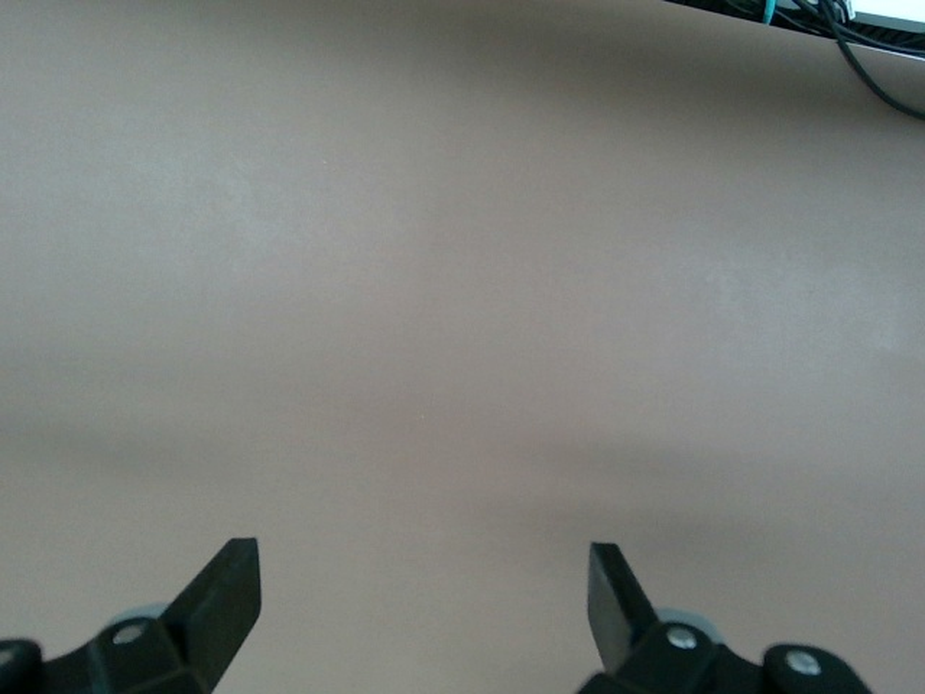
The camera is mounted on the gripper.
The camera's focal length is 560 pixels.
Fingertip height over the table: 38.9cm
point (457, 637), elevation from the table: 0.0cm
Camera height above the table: 54.8cm
